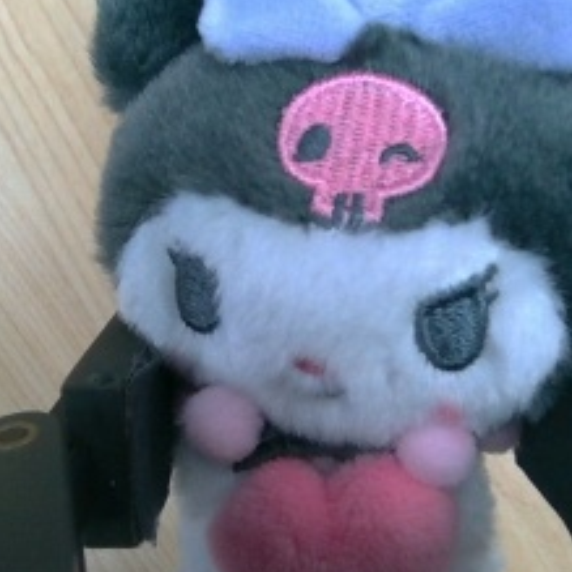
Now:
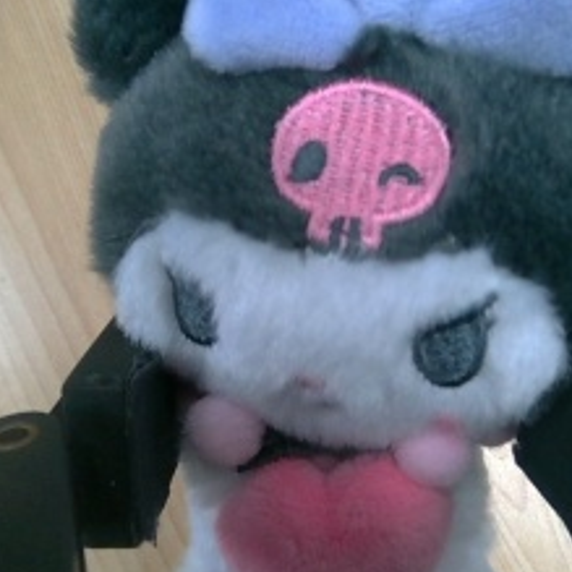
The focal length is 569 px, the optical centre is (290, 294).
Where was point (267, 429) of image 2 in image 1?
moved
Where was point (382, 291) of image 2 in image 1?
moved
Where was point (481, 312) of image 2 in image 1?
moved
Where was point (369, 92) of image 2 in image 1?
moved
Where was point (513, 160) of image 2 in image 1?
moved
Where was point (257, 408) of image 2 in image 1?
moved
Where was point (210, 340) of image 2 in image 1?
moved
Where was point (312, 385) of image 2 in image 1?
moved
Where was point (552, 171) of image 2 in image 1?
moved
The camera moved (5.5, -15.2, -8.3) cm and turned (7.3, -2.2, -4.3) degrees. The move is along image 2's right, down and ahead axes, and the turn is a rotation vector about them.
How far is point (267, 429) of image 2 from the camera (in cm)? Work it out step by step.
Match in image 1: it moved, so can't triangulate
Estimated depth: about 8.1 cm
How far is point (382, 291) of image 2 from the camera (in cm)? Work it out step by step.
Match in image 1: it moved, so can't triangulate
Estimated depth: about 6.7 cm
